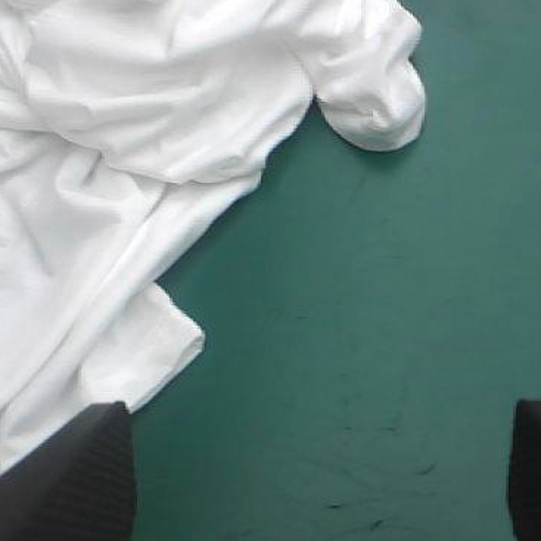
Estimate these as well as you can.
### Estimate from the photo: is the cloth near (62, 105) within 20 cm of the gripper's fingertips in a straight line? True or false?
False.

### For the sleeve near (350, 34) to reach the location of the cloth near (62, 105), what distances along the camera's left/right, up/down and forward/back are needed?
Left 14.8 cm, down 4.2 cm, back 1.7 cm.

